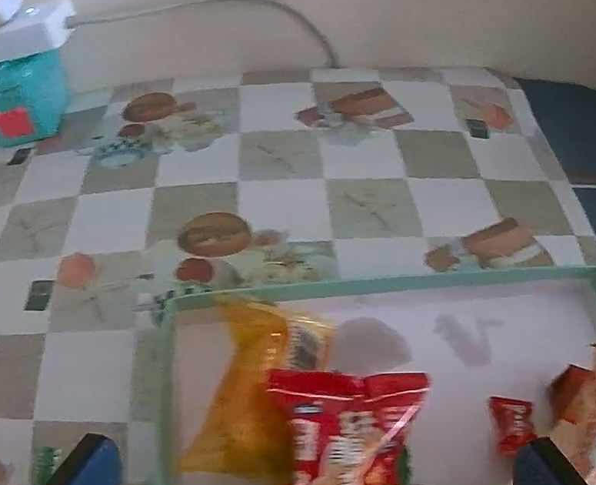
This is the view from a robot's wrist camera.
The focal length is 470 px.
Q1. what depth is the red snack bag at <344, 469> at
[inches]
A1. 6.8 inches

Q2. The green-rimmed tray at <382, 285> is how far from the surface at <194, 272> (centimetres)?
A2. 12.5 centimetres

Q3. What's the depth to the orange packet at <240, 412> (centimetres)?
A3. 21.1 centimetres

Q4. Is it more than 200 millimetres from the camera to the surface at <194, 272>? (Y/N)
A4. Y

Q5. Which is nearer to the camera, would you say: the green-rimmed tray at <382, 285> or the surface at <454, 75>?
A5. the green-rimmed tray at <382, 285>

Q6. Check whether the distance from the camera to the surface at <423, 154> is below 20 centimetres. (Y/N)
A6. N

